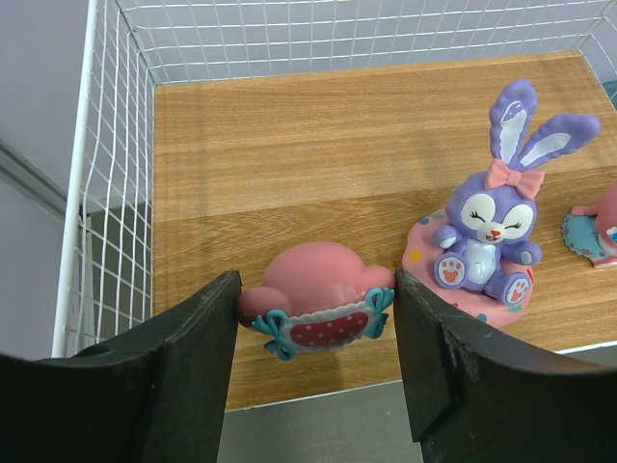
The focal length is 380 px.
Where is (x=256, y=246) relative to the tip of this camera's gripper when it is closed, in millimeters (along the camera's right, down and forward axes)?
(-30, -12, 44)

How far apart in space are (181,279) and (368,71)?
6.86 inches

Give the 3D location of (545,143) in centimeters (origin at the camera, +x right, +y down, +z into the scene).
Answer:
(9.3, -3.5, 14.9)

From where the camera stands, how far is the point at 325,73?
9.59 inches

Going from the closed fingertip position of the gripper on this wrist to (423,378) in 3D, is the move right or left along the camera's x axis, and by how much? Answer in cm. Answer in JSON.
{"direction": "right", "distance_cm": 2.9}

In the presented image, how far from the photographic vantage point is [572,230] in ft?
0.642

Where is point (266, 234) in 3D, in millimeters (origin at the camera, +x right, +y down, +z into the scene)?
(-24, 1, 196)

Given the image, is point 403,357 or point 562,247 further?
point 562,247

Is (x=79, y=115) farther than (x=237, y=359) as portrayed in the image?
No

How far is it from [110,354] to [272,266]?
7.1 cm

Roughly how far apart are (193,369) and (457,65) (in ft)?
0.819

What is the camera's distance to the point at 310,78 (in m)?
0.241

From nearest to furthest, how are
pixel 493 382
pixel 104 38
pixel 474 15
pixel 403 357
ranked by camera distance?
pixel 493 382
pixel 403 357
pixel 104 38
pixel 474 15

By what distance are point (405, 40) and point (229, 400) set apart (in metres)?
0.227

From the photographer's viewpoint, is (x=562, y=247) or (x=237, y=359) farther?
(x=562, y=247)

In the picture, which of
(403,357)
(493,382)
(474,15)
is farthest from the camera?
(474,15)

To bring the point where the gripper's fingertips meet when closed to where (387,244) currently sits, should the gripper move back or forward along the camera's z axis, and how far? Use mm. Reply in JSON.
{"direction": "forward", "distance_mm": 48}

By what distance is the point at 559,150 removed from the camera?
148mm

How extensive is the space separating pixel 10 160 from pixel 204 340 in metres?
0.572

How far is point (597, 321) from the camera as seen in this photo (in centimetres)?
18.5

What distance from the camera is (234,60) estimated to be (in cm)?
23.1

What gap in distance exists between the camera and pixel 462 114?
0.768 ft

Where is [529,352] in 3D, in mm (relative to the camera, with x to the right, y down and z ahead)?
(41, 23, 71)

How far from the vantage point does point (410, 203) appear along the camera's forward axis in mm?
207

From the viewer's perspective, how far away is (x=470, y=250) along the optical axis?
16.5 centimetres

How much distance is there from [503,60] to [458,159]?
0.309 ft

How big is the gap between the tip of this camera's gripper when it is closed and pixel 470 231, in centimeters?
7.1
